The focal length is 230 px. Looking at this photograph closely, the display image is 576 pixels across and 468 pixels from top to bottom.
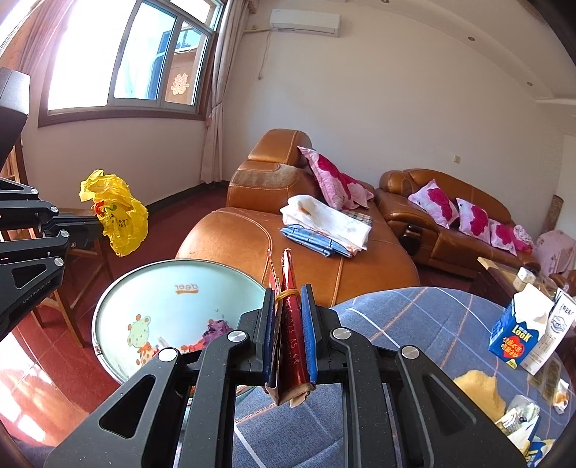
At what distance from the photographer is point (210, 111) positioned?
2.130 m

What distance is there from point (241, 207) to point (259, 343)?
3.745ft

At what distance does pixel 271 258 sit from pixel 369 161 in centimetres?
206.1

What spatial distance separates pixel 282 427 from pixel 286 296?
10.5 cm

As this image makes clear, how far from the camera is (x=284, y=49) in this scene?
2.019 m

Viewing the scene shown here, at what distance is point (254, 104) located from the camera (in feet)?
7.637

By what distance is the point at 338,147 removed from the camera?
2.382 metres

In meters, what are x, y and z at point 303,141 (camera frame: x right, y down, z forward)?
(0.114, -0.679, 1.563)

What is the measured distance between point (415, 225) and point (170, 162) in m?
2.215

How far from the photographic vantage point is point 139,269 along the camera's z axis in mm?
259

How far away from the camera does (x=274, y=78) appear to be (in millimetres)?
2179

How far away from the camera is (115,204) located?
163 mm

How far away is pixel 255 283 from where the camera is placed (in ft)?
0.968

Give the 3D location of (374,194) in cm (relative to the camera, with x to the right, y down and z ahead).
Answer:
(89.6, -40.5, 219.8)

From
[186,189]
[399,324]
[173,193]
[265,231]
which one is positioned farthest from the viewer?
[186,189]

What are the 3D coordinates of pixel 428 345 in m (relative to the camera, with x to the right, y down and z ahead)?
(0.171, 0.135, 0.211)

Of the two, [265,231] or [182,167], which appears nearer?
[265,231]

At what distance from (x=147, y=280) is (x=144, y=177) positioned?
1.710 m

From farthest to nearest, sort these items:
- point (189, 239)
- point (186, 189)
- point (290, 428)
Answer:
1. point (186, 189)
2. point (189, 239)
3. point (290, 428)

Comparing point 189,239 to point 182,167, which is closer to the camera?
point 189,239

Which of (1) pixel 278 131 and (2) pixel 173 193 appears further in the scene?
(2) pixel 173 193

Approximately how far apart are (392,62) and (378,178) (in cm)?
149.4

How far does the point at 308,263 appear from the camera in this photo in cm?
81.6
